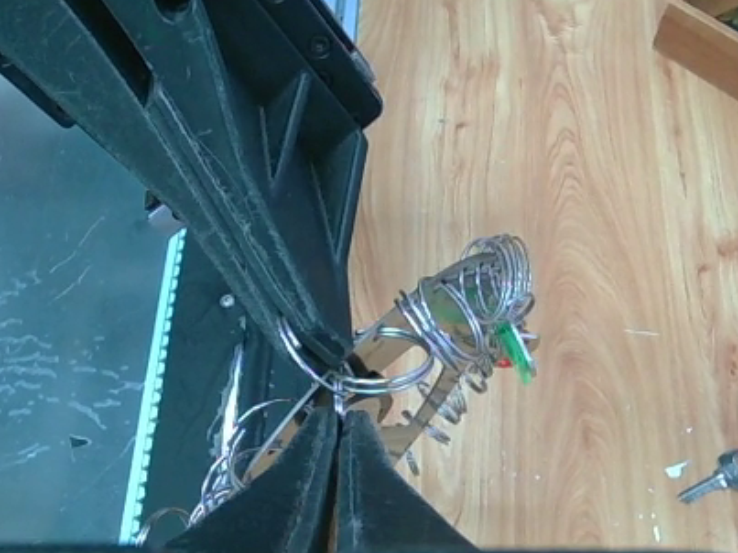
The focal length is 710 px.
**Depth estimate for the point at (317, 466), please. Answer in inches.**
Maybe 4.2 inches.

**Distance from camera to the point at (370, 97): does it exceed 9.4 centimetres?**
yes

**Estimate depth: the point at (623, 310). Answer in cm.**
That's 49.0 centimetres.

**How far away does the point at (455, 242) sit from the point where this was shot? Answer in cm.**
Depth: 52.5 centimetres.

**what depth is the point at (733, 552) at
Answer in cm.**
Roughly 41.7 centimetres.

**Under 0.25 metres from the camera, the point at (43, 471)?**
no

